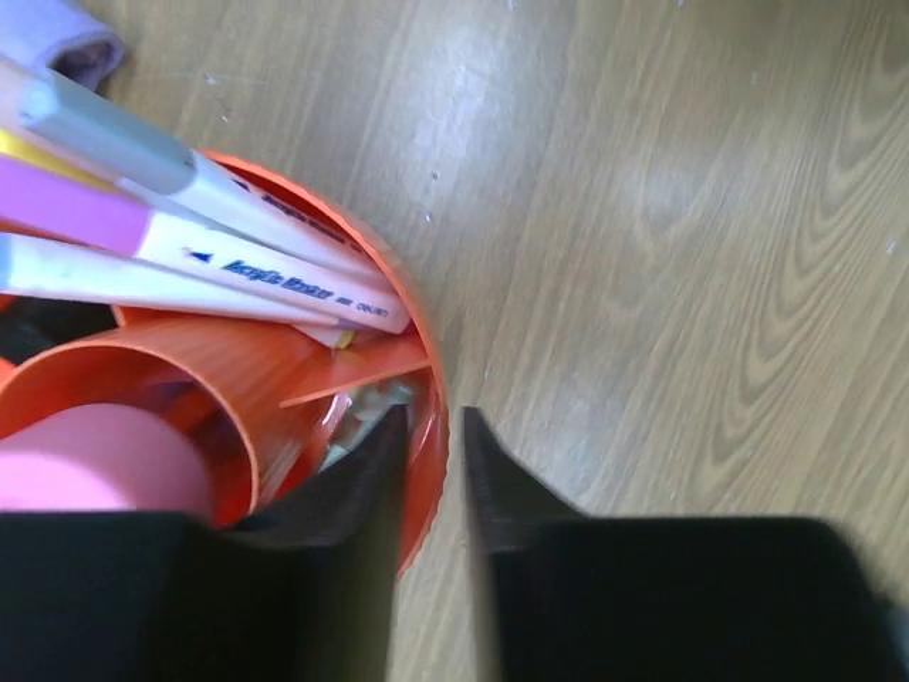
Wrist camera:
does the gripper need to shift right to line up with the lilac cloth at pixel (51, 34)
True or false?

False.

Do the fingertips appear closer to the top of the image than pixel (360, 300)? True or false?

False.

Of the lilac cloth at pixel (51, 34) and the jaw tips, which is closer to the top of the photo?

The lilac cloth at pixel (51, 34).

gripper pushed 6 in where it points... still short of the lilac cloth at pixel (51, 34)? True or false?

False.

